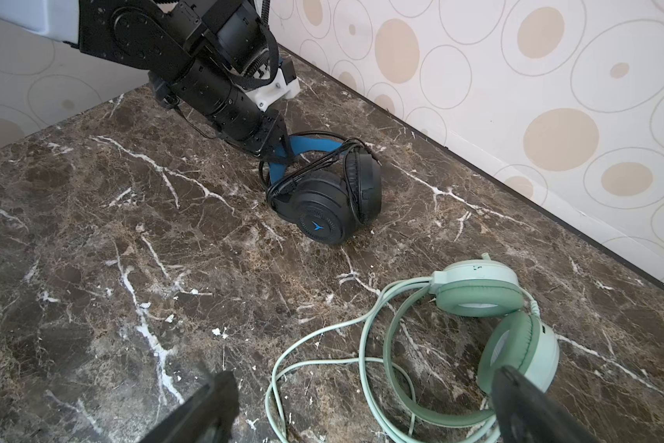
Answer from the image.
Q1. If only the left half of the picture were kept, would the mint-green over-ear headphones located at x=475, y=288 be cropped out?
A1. yes

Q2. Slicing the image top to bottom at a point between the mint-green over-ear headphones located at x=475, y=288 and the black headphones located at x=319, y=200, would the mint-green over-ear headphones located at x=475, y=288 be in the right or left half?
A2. right

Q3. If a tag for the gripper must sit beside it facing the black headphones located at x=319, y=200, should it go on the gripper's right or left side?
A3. left

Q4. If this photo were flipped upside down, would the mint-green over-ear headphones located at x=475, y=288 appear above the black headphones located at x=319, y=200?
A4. yes

